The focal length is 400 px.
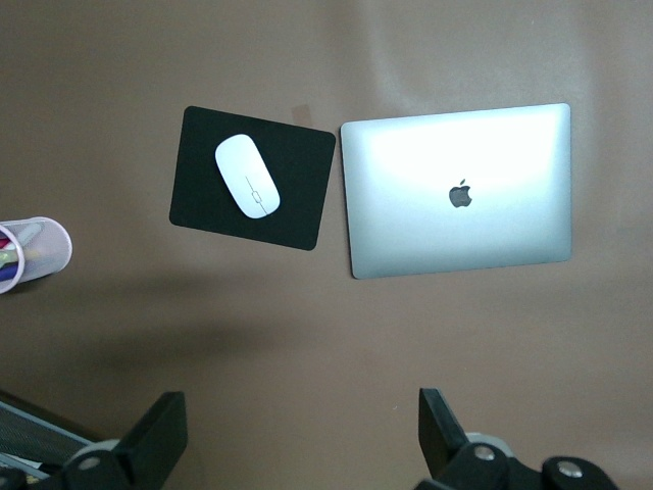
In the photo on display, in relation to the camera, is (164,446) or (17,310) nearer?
(164,446)

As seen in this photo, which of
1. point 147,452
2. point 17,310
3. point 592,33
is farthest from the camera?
point 17,310

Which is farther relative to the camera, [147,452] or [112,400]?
[112,400]

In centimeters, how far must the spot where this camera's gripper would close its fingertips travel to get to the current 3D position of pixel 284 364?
42.8

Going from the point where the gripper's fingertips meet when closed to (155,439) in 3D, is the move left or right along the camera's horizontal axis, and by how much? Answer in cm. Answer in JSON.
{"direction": "left", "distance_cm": 4.4}

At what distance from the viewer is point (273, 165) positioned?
21.01 inches

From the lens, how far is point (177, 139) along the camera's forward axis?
531 millimetres

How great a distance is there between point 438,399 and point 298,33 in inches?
19.93

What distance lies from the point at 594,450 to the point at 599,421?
0.048 metres

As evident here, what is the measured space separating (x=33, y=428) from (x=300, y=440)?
0.372 metres

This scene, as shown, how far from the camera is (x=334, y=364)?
574 mm

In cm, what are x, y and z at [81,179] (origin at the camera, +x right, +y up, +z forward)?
(-34.3, 9.7, 54.1)

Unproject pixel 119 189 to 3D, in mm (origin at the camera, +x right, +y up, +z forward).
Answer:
(-290, 83, 543)

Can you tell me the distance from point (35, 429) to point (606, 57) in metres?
0.915

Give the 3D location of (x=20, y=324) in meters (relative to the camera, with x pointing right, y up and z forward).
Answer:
(-0.451, -0.109, 0.572)

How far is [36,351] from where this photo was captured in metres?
0.578

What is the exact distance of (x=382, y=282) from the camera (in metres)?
0.556

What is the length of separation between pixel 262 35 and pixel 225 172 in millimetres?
185

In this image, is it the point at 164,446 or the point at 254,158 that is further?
the point at 254,158

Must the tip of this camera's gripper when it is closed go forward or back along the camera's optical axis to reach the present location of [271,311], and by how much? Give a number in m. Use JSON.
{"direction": "forward", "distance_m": 0.400}

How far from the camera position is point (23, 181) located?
54.3 cm

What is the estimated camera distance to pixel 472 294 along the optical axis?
1.826 ft

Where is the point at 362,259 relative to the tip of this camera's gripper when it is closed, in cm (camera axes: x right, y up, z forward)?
(5.6, 4.8, 38.2)

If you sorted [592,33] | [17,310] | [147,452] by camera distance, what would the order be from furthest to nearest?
1. [17,310]
2. [592,33]
3. [147,452]

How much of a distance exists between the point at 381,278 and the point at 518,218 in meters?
0.203

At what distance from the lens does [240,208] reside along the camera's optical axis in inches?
21.33

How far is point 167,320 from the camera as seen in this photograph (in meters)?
0.568
